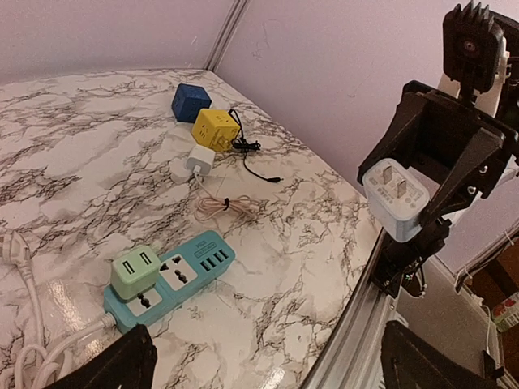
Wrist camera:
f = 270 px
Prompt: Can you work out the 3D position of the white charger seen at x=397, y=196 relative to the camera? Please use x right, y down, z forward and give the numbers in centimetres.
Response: [7.7, -0.2, 14.6]

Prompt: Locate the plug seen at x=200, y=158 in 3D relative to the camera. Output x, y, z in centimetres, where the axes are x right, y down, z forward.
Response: [-10.2, -6.6, 42.5]

